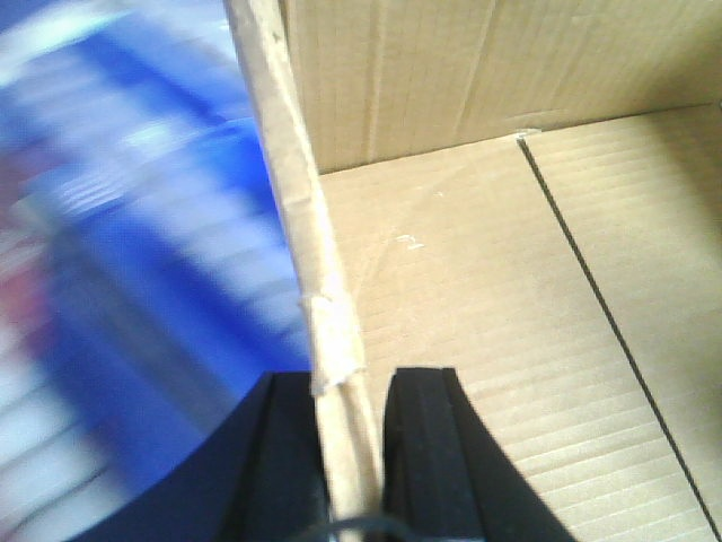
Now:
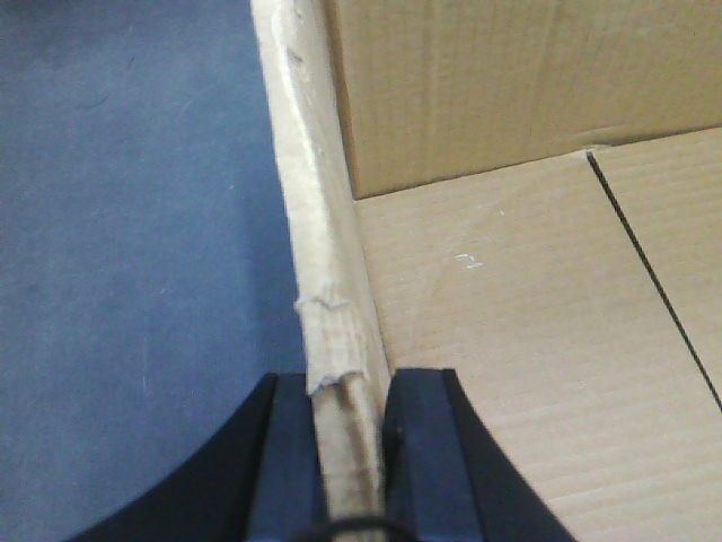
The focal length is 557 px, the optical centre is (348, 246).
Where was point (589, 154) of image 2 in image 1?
[521, 138]
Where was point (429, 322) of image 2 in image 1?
[372, 302]
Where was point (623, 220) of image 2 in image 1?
[552, 202]
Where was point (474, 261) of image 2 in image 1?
[415, 242]
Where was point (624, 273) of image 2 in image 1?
[553, 253]
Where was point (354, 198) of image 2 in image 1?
hidden
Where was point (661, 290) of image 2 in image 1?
[586, 269]
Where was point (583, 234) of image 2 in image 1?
[516, 215]
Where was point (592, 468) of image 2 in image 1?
[527, 437]
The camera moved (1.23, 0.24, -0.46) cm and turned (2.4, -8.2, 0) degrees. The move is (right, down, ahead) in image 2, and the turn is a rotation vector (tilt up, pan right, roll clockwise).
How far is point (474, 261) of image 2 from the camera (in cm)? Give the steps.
Same point in image 1: (415, 242)
Lens distortion: small
Without the rotation = (415, 242) rotated by (-2.4, 8.2, 0) degrees = (498, 266)
Disparity in x = 498 − 474 = 24 px
Pixels from centre = 498 − 348 = 150 px
Depth = (focal length × move right − pixels from centre × move ahead) / disparity = (557 × 1.23 − 150 × (-0.46)) / 24 = (685.11 − (-69)) / 24 = 754.11 / 24 = 31.4 cm
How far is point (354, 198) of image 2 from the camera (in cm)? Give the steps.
Same point in image 1: hidden, so can't triangulate
Depth by eye ≈ 33.9 cm
